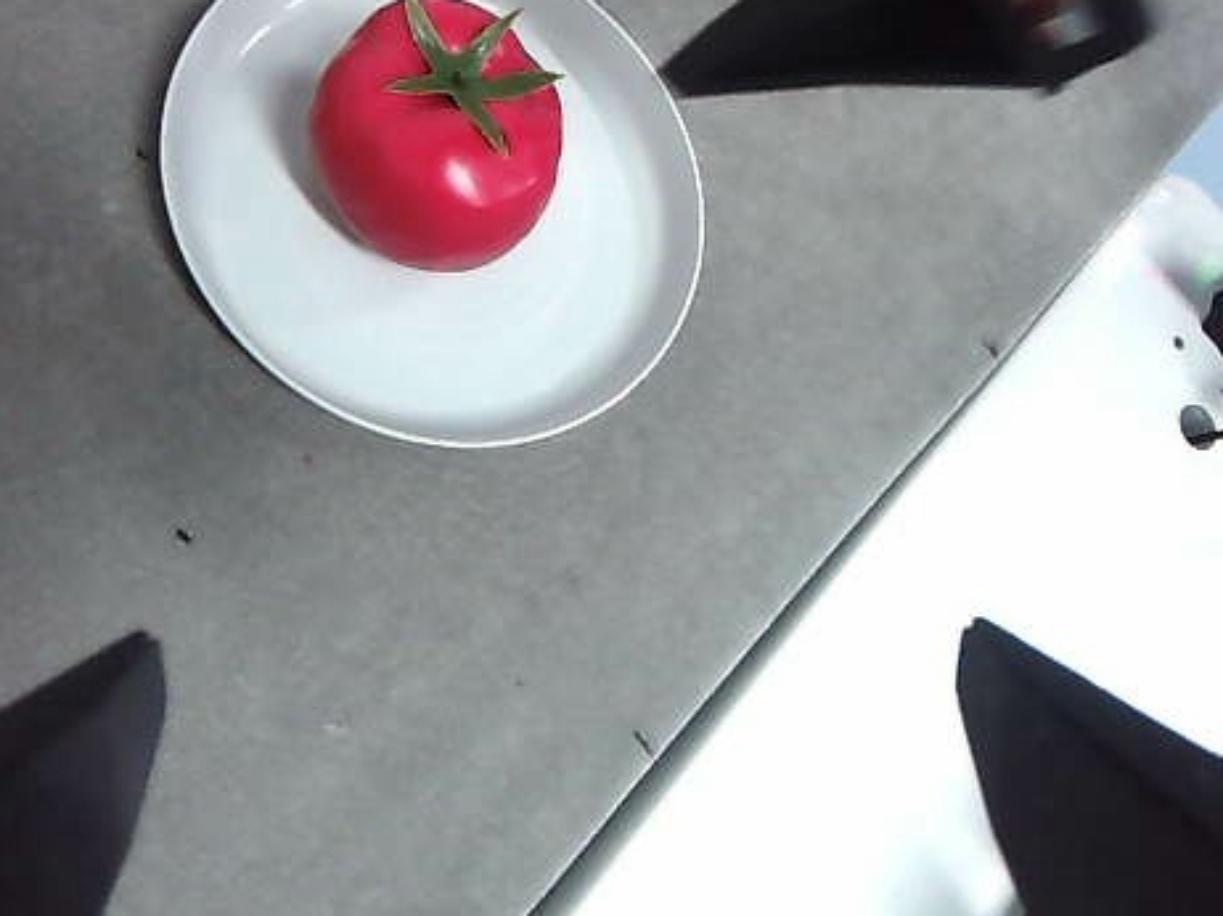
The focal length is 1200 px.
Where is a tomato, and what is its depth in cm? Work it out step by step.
Pixel: (438, 131)
Edge pixels: (311, 132), (562, 132)
Apparent size = 562 − 311 = 251 px
True size ≈ 7.8 cm
Distance = focal length × true size ÷ apparent size = 1200 × 7.8 ÷ 251 = 37.3 cm
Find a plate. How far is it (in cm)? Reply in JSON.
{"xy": [575, 356], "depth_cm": 41.7}
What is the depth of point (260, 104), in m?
0.400
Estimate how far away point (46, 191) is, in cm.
37.0
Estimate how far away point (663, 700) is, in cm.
39.8
